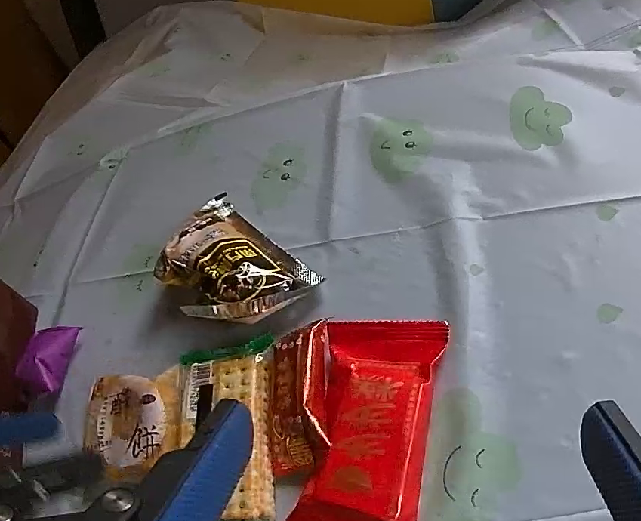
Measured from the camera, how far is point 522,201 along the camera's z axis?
0.246 metres

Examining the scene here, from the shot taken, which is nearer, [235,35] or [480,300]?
[480,300]

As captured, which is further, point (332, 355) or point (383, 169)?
point (383, 169)

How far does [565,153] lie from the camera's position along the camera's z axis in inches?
9.97

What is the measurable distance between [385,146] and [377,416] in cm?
18.8

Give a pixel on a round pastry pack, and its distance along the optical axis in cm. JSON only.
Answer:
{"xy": [126, 423], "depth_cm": 23.0}

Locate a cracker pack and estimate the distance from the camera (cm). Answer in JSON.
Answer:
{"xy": [259, 389], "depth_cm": 22.6}

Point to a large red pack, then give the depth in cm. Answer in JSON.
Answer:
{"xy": [371, 446], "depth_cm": 18.7}

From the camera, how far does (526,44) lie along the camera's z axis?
1.681 feet

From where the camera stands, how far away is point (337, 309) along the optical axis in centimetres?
25.1

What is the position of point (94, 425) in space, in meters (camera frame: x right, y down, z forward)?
(-0.140, 0.095, 0.244)

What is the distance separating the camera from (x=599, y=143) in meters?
0.247

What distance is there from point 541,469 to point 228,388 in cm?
15.4

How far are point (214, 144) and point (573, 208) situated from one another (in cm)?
29.2

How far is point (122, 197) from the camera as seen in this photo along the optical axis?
401 millimetres

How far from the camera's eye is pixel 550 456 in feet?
0.545

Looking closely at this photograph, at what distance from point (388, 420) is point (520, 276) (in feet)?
0.329

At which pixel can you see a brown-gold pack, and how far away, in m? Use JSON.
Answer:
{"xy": [228, 265], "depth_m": 0.257}

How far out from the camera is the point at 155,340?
0.285 m

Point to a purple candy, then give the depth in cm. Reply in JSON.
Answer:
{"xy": [47, 356], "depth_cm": 28.4}

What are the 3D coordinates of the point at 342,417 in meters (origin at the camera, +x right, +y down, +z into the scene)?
(0.008, 0.070, 0.200)

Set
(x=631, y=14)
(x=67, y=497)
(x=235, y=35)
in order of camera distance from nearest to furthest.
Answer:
(x=67, y=497) → (x=631, y=14) → (x=235, y=35)

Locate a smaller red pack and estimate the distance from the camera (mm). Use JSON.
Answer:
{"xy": [296, 397], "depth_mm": 213}
